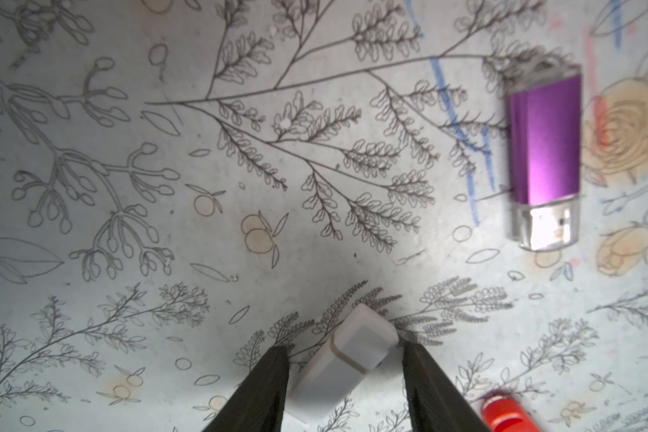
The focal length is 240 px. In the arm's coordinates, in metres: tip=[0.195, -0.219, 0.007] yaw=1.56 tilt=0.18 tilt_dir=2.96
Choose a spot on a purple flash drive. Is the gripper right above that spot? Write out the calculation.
Purple flash drive: at (557, 183)
Where the gripper would land: (341, 354)
Offset right in the image ~ 0.059 m
Offset up in the image ~ 0.065 m
Image right, in the arm's axes = (cos(yaw), sin(yaw)) = (cos(1.56), sin(1.56)) = (0.011, 1.000)
Image up, in the arm's axes = (-sin(yaw), cos(yaw)) = (-1.000, 0.011)
Move = offset right * image right + offset up * image up = 0.059 * (0.011, 1.000) + 0.065 * (-1.000, 0.011) = (-0.064, 0.060) m
New position = tip + move = (0.195, -0.219) + (-0.064, 0.060) = (0.131, -0.159) m
Length of the move = sqrt((-0.064)**2 + 0.060**2) = 0.088 m
Lined up (within 0.02 m)? 0.088 >= 0.02, so no
